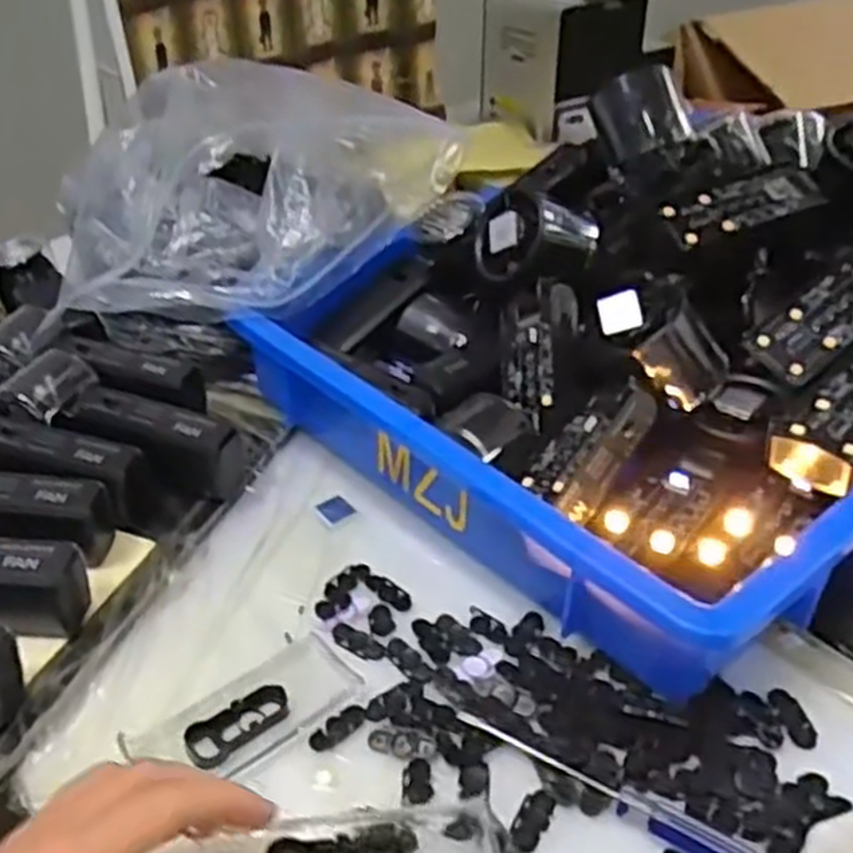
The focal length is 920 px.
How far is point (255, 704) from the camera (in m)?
0.417
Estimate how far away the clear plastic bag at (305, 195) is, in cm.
58.6
